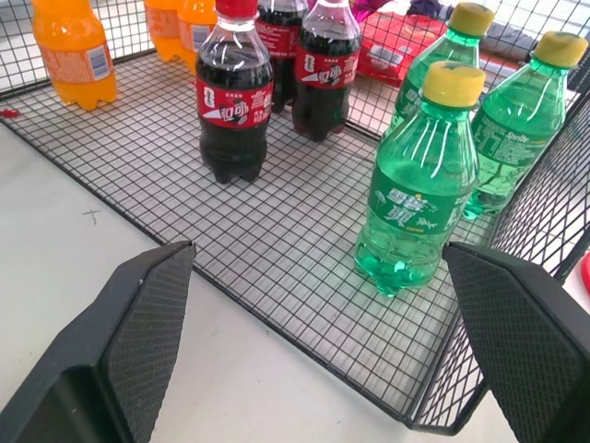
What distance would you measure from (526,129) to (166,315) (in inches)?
12.10

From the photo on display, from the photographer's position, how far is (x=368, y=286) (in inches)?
11.20

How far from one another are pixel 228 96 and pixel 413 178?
0.154 metres

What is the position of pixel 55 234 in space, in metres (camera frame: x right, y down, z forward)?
(-0.183, 0.011, 0.279)

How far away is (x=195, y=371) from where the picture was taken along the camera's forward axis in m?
0.224

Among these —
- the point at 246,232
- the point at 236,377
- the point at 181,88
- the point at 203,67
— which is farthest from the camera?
the point at 181,88

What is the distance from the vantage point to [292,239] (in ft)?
1.009

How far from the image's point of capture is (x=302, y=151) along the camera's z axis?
0.391 meters

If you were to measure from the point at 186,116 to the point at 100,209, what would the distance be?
157 mm

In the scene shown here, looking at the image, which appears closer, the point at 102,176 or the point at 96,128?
the point at 102,176

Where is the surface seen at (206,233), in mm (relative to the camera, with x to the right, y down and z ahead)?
(-70, 10, 299)

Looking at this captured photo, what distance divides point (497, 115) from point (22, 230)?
0.384 m

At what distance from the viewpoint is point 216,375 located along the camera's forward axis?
0.224 m

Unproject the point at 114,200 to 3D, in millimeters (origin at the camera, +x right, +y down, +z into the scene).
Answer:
(-151, -17, 309)

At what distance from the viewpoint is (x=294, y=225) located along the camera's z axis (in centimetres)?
31.8

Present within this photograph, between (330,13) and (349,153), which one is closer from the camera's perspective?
(330,13)

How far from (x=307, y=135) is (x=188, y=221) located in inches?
6.99

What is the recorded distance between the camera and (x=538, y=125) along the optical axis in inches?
11.00

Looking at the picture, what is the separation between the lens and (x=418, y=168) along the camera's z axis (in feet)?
0.654

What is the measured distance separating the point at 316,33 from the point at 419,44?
0.246 m

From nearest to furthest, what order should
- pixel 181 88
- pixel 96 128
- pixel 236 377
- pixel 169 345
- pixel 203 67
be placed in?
pixel 169 345 < pixel 236 377 < pixel 203 67 < pixel 96 128 < pixel 181 88

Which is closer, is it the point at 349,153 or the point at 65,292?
the point at 65,292

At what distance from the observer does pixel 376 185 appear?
221mm
